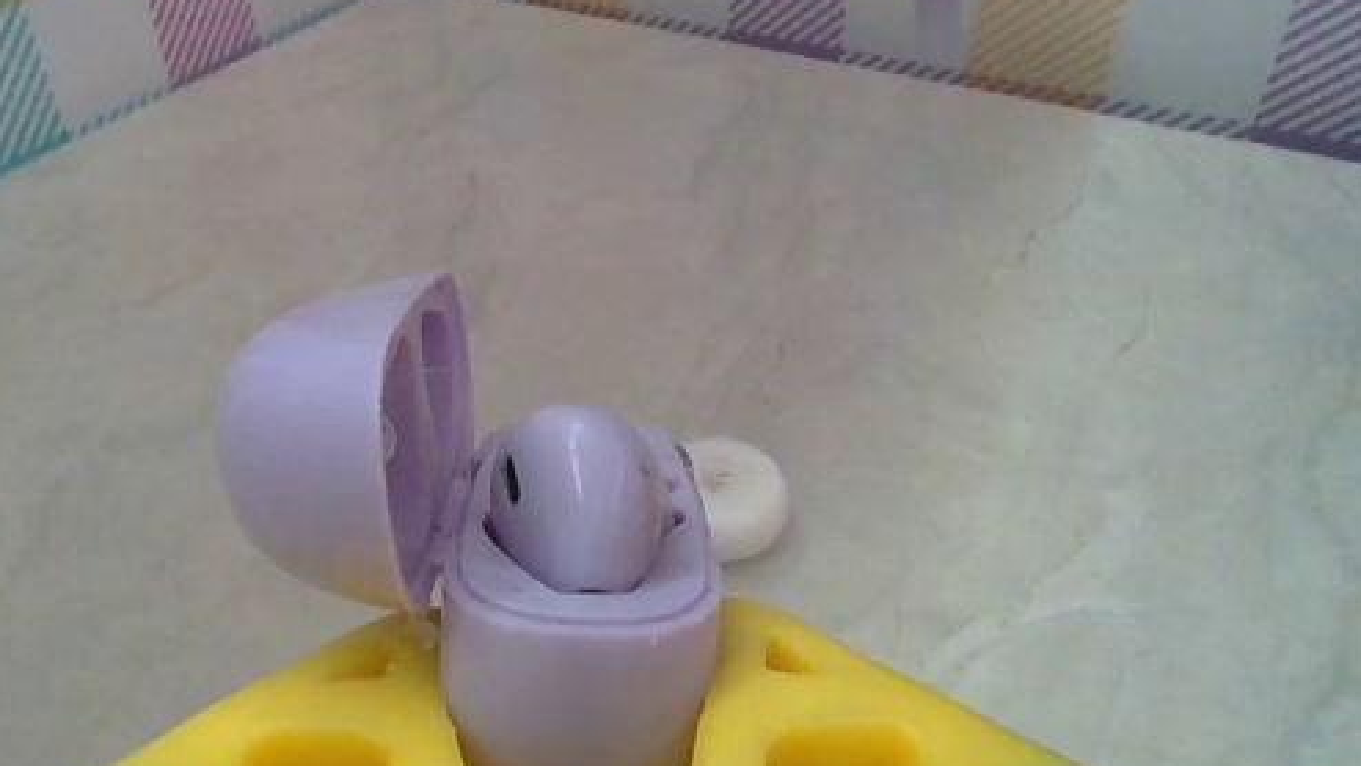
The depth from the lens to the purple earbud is 7 centimetres.
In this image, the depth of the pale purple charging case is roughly 7 centimetres.
